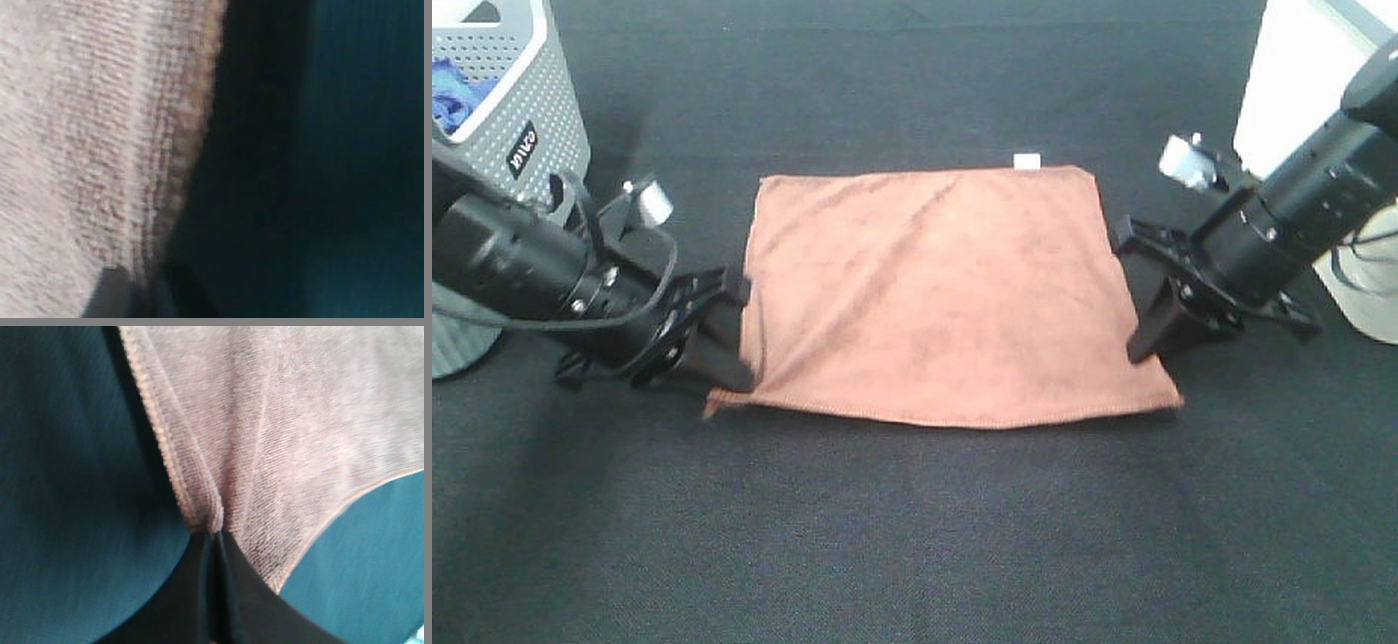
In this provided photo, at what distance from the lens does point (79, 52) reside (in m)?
0.132

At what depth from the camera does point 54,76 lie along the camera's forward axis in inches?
5.32

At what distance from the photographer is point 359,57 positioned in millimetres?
119

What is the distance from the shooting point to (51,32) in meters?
0.133

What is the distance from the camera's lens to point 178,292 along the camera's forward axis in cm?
10.5

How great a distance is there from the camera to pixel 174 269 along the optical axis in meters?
0.115
